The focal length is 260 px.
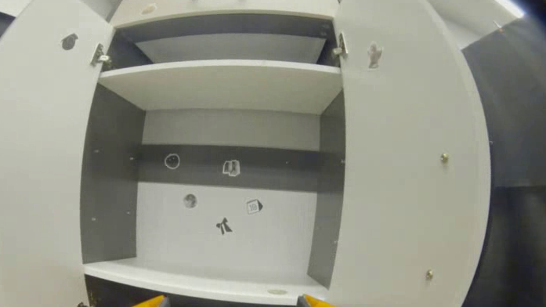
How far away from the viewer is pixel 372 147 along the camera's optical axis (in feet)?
0.989

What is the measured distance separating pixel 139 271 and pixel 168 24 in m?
0.619

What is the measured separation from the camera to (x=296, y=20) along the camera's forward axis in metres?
0.483

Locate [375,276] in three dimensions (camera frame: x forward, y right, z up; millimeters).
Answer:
(229, 120, -143)

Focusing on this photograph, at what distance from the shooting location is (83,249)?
351 mm

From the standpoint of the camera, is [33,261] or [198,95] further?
[198,95]

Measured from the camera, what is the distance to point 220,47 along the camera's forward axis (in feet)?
1.982

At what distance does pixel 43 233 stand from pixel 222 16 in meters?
0.581

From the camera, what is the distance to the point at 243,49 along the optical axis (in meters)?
0.619

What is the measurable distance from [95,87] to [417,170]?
0.557 m

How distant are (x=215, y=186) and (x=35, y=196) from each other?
46.1 centimetres

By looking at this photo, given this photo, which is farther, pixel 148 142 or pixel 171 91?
pixel 148 142

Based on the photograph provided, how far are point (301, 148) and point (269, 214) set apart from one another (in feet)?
0.729

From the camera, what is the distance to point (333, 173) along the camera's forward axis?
0.513m

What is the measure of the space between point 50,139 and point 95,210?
21.4 cm

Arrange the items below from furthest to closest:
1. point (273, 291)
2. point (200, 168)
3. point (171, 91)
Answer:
point (200, 168), point (171, 91), point (273, 291)

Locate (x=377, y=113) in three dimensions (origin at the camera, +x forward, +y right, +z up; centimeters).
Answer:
(29.1, 13.0, 6.0)

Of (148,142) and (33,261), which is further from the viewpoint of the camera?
(148,142)

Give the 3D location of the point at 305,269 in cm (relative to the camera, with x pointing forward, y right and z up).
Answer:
(62.8, 10.3, -36.0)

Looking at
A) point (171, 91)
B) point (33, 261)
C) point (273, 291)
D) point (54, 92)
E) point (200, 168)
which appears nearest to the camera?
point (33, 261)

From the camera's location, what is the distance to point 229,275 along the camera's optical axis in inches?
20.77

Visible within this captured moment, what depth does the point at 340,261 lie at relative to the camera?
0.345m

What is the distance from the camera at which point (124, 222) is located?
542 mm
